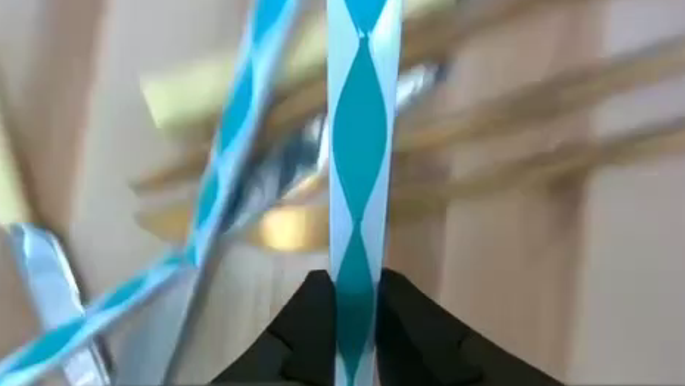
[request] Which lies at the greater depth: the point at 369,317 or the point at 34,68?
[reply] The point at 34,68.
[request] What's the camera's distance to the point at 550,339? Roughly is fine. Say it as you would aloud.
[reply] Sixteen centimetres.
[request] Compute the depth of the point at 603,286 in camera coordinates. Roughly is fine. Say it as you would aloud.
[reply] Sixteen centimetres.
